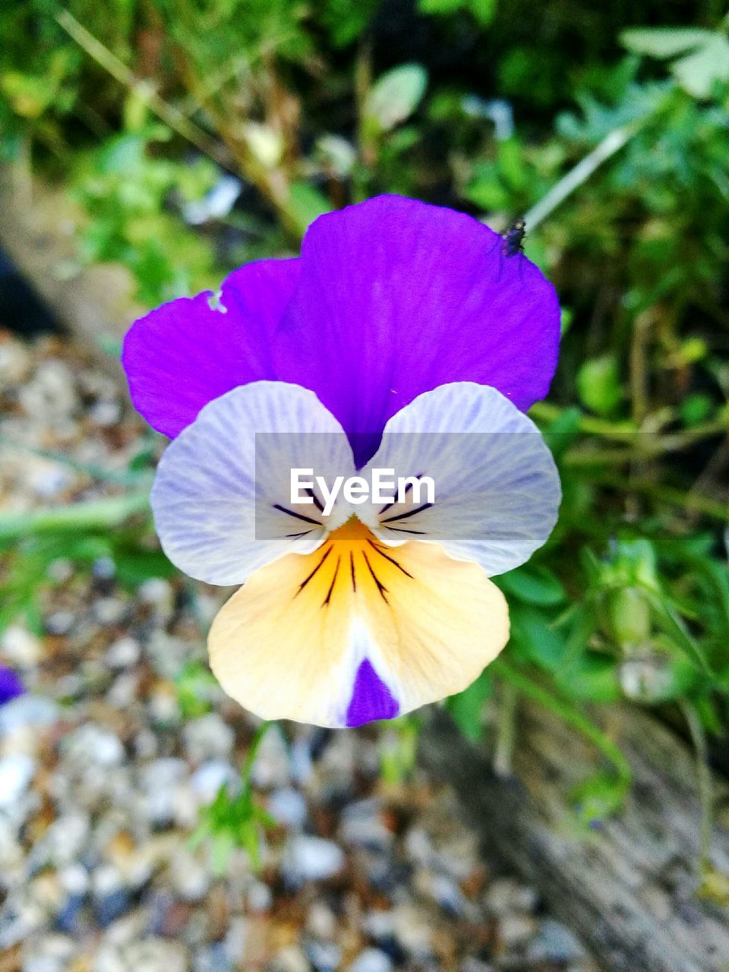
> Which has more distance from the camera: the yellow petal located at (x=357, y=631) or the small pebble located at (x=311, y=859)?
the small pebble
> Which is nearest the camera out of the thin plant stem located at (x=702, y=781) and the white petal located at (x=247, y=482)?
the white petal
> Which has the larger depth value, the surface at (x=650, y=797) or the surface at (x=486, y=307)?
the surface at (x=650, y=797)
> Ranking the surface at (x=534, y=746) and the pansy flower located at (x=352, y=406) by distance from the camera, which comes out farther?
the surface at (x=534, y=746)
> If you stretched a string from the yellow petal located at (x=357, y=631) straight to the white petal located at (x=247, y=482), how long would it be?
1.6 cm
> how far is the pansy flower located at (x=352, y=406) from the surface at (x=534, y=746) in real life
9.8 cm
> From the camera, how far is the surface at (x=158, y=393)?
8.6 cm
